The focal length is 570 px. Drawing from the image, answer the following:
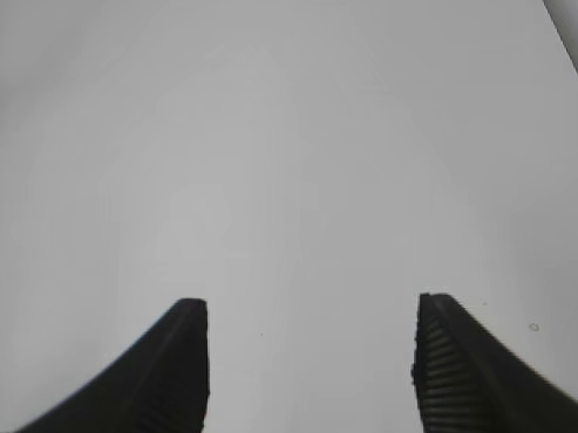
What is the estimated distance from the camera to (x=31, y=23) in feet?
1.740

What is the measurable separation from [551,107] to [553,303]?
0.201m

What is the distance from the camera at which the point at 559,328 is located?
37.1 centimetres

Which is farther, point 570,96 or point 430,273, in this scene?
point 570,96

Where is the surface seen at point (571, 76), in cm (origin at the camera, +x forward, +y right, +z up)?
(52.2, 26.1, 13.0)

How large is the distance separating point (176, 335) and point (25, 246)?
33.4 centimetres

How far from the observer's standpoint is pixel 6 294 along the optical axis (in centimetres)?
37.3

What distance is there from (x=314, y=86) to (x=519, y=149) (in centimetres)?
18.1

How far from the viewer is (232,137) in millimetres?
461

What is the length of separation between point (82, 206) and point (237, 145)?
122 millimetres

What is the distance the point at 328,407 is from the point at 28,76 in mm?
363

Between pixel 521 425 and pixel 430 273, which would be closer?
pixel 521 425

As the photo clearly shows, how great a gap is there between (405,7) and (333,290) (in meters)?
0.333

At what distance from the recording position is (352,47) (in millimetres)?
534

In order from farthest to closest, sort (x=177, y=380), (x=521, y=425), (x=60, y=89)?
(x=60, y=89)
(x=177, y=380)
(x=521, y=425)

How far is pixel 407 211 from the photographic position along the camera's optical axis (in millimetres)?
424

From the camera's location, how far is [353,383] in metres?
0.345

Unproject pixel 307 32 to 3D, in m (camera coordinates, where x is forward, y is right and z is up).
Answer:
(0.544, 0.018, 0.174)

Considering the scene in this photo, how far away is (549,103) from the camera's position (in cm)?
49.9

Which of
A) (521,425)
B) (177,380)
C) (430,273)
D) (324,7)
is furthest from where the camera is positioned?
(324,7)

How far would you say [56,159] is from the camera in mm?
440

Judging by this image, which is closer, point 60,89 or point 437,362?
point 437,362

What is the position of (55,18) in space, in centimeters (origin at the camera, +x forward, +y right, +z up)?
(53.7, -21.0, 17.9)
